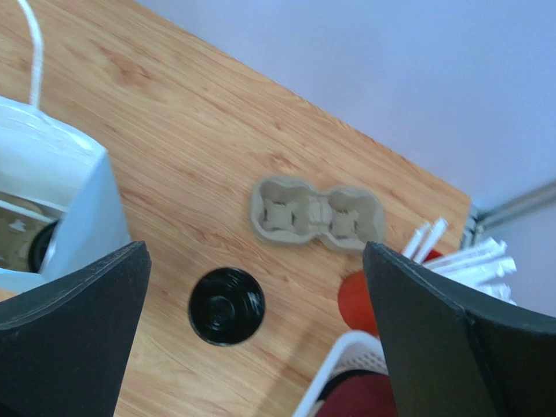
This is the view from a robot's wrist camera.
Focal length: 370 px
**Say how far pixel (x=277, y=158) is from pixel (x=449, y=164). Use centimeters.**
~32.4 centimetres

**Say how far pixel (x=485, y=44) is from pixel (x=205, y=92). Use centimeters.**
~44.1 centimetres

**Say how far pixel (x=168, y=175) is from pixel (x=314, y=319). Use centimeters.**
~32.4 centimetres

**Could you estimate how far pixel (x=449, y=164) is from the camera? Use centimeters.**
~71.0 centimetres

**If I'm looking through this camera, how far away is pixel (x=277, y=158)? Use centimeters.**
~66.3 centimetres

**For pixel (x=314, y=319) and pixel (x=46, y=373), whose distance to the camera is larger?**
pixel (x=314, y=319)

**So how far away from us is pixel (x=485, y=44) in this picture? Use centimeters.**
~51.2 centimetres

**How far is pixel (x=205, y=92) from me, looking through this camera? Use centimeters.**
~67.3 centimetres

